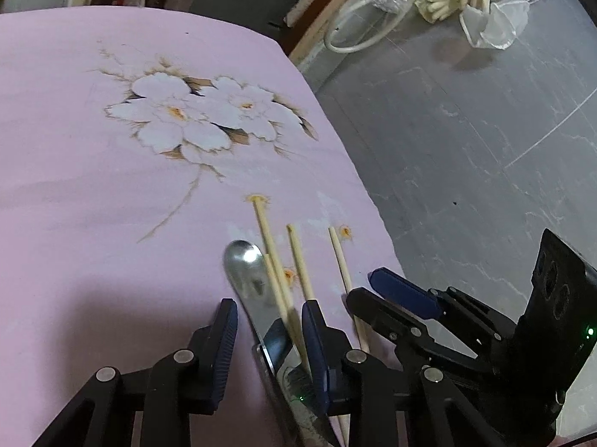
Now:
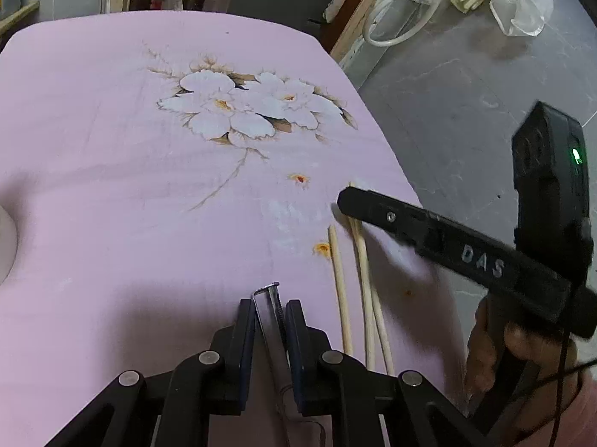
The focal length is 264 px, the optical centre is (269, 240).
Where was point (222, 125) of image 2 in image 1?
[174, 136]
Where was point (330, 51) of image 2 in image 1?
[289, 55]
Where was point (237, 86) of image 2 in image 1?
[193, 91]
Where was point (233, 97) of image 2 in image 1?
[187, 104]
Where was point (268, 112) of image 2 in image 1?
[225, 122]
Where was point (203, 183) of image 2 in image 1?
[154, 207]
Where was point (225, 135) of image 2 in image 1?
[178, 147]
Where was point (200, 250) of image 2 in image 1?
[153, 286]
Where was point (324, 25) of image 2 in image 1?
[284, 29]
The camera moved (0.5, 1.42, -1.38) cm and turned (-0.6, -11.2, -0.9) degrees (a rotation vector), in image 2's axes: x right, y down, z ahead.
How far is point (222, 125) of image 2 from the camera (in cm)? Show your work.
Same point in image 1: (174, 136)
Lens distortion: too large to triangulate
Depth by eye ≈ 18.0 cm
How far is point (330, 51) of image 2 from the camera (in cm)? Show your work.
Same point in image 1: (289, 55)
Lens distortion: too large to triangulate
Depth by eye ≈ 71.9 cm
